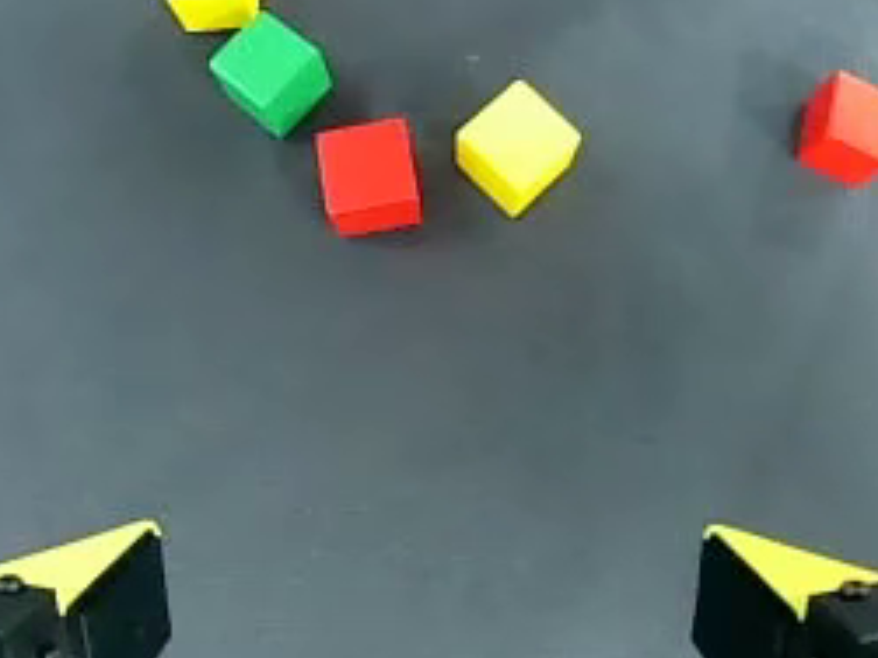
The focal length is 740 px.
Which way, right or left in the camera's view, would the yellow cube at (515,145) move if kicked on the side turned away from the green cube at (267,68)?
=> Left
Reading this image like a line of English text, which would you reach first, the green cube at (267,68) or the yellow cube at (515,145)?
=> The green cube
